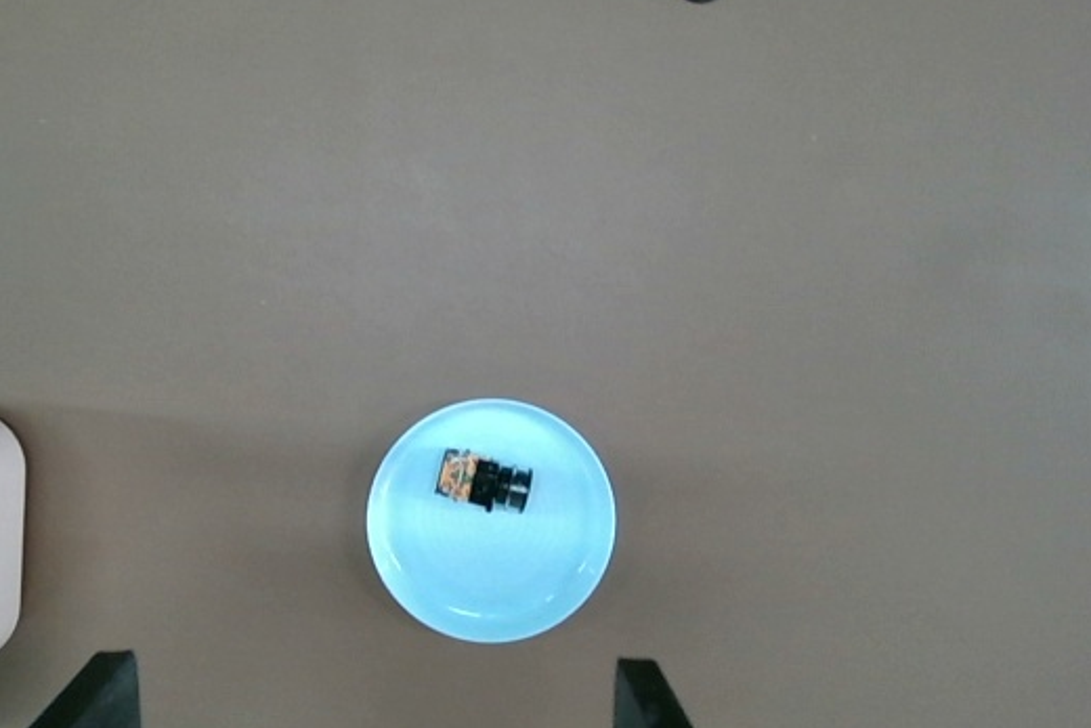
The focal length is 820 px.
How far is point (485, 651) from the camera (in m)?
0.633
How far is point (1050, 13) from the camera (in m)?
0.586
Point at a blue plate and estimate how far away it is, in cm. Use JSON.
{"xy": [485, 577], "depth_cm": 62.4}
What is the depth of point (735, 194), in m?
0.601
